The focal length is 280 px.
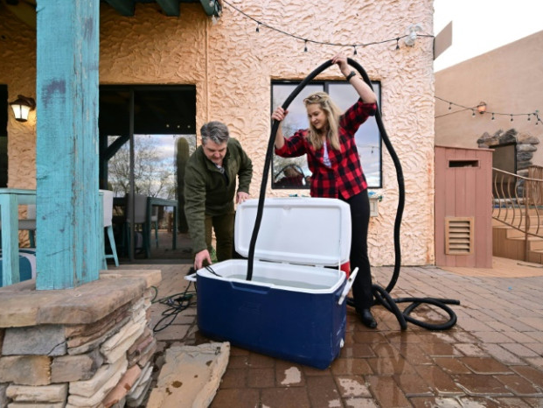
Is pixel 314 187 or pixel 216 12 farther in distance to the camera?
pixel 216 12

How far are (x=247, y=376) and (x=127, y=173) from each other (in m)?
3.89

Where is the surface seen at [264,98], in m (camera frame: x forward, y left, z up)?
(3.69, 0.09, 1.36)

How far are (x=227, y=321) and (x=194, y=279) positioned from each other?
1.07 ft

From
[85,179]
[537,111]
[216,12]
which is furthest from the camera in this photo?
[537,111]

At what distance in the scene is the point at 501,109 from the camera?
24.7 feet

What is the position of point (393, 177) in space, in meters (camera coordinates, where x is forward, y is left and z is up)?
(3.74, -1.61, 0.35)

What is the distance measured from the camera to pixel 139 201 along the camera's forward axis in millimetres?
4158

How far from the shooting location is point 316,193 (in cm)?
207

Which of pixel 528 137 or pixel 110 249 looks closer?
pixel 110 249

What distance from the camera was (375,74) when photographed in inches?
146

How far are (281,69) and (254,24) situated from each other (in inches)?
26.8

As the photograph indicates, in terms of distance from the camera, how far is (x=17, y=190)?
1901mm

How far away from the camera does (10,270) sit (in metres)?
1.78

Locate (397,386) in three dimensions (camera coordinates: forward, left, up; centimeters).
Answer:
(130, -58, -84)

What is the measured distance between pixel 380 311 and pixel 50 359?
2099mm

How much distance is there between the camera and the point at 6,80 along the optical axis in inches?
146

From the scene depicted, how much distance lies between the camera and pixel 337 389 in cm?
128

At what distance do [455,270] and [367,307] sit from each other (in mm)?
2234

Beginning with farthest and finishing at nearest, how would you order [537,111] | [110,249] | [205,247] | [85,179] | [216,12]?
[537,111] > [110,249] > [216,12] > [205,247] > [85,179]

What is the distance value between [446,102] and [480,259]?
6898mm

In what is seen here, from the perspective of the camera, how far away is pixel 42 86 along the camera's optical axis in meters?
1.07

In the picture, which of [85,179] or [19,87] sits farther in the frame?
[19,87]
